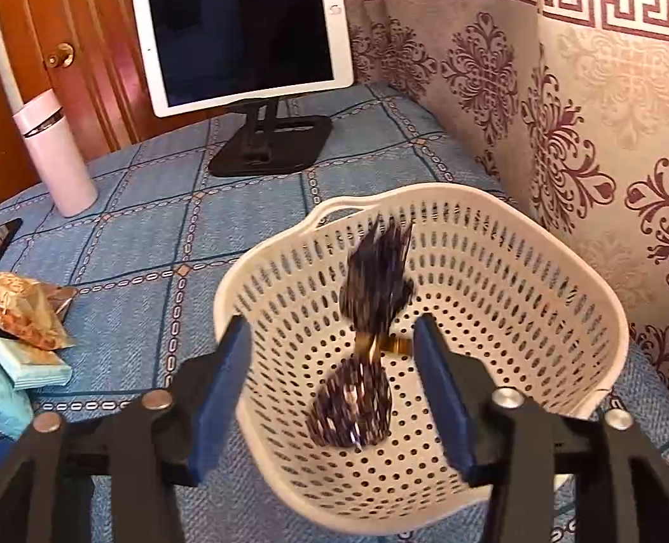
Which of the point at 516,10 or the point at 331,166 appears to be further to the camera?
the point at 331,166

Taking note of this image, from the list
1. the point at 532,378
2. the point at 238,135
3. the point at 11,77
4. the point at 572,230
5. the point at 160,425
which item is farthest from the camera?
the point at 11,77

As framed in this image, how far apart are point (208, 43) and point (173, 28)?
0.155ft

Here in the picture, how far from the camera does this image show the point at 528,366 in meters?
0.19

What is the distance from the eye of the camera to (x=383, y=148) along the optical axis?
41.8 centimetres

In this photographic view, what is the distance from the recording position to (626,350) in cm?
12.4

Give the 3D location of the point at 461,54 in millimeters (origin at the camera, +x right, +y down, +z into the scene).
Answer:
(138, -229, 358)

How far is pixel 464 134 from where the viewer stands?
430 mm

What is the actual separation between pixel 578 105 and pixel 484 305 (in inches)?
5.23

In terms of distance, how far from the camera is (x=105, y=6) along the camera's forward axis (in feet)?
2.34

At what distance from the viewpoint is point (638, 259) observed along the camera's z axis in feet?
0.68

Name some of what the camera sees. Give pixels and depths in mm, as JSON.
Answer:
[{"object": "white perforated basket", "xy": [552, 260], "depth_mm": 180}, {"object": "purple foil-wrapped chocolate", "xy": [358, 388], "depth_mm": 188}]

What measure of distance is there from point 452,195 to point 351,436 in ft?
0.48

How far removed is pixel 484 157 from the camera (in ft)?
1.38

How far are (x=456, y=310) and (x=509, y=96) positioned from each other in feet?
0.76

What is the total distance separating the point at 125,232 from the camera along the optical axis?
0.38 m

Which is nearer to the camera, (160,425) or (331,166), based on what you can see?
(160,425)

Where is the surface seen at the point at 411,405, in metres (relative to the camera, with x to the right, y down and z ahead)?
(0.042, 0.074, 0.202)
